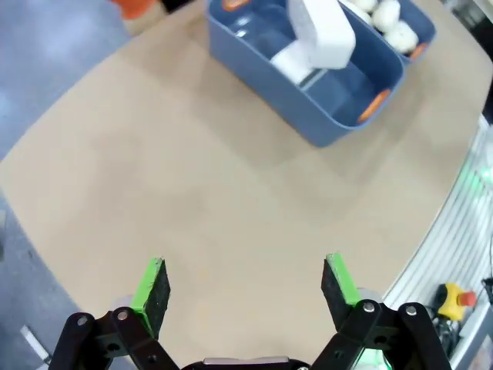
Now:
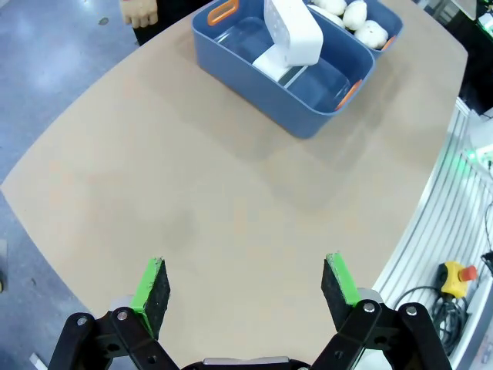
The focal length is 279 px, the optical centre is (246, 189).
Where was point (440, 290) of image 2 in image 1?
[437, 311]
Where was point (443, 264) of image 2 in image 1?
[443, 285]
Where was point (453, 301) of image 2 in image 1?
[448, 322]
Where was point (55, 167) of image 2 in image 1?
[49, 156]
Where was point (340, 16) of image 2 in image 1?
[369, 13]
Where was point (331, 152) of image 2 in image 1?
[347, 164]
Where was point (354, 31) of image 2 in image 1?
[384, 33]
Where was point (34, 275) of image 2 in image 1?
[30, 248]
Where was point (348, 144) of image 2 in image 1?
[366, 156]
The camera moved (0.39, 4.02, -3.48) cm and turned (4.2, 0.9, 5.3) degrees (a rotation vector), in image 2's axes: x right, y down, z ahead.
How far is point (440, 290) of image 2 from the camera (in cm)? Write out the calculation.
Match in image 1: (437, 311)
Lens distortion: too large to triangulate
Depth ≈ 55.6 cm
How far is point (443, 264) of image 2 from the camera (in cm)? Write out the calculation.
Match in image 1: (443, 285)
Lens distortion: too large to triangulate
Depth ≈ 58.1 cm
